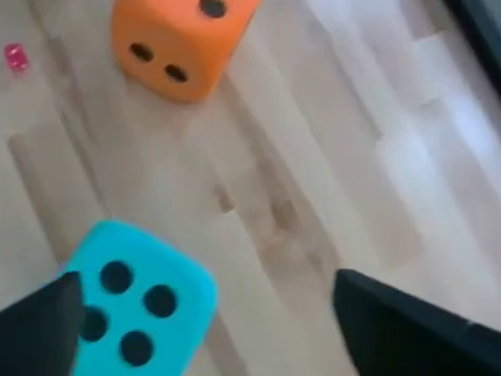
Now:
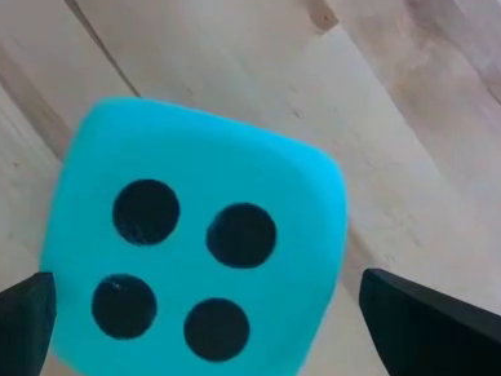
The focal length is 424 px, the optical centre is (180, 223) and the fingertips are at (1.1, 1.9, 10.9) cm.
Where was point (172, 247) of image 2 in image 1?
[125, 298]
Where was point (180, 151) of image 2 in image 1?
[140, 252]
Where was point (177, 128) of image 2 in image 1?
[141, 241]
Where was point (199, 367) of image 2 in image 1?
[123, 367]
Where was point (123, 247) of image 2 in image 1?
[100, 292]
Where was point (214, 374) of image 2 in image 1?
[130, 373]
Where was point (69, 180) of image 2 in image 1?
[81, 252]
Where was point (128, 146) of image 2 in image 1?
[116, 243]
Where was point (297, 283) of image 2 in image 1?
[183, 331]
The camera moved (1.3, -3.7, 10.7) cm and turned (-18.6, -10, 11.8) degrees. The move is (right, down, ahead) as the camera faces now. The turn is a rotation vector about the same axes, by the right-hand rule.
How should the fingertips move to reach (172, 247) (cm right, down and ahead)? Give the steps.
Same point in image 1: (125, 298)
Lens distortion: small
With the camera's turn undone = (125, 298) rotated by (18.6, 10, -11.8) degrees = (202, 162)
Parallax in y = 162 − 247 = -85 px
Pixels from centre = 162 − 223 = -61 px
Depth = (focal length × move down − pixels from centre × move ahead) / parallax = (424 × (-3.7) − (-61) × 10.7) / (-85) = (-1568.8 − (-652.7)) / (-85) = -916.1 / (-85) = 10.8 cm
Right of the camera = (x − centre x) × depth / focal length = (172 − 180) × 10.8 / 424 = -0.2 cm
Down from the camera = (y − centre y) × depth / focal length = (247 − 223) × 10.8 / 424 = 0.6 cm
From the fingertips = (right, down, depth) − fingertips = (-0.2, 0.6, 10.8) − (1.1, 1.9, 10.9) = (-1.3, -1.3, -0.1) cm
Is that point where the fingertips would close? maybe
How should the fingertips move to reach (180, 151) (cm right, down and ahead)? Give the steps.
Same point in image 1: (140, 252)
Lens distortion: small
With the camera's turn undone = (140, 252) rotated by (18.6, 10, -11.8) degrees = (207, 113)
Parallax in y = 113 − 151 = -38 px
Pixels from centre = 113 − 223 = -110 px
Depth = (focal length × move down − pixels from centre × move ahead) / parallax = (424 × (-3.7) − (-110) × 10.7) / (-38) = (-1568.8 − (-1177)) / (-38) = -391.8 / (-38) = 10.3 cm
Right of the camera = (x − centre x) × depth / focal length = (180 − 180) × 10.3 / 424 = 0.0 cm
Down from the camera = (y − centre y) × depth / focal length = (151 − 223) × 10.3 / 424 = -1.7 cm
From the fingertips = (right, down, depth) − fingertips = (0.0, -1.7, 10.3) − (1.1, 1.9, 10.9) = (-1.1, -3.6, -0.6) cm
Is that point where the fingertips would close? no
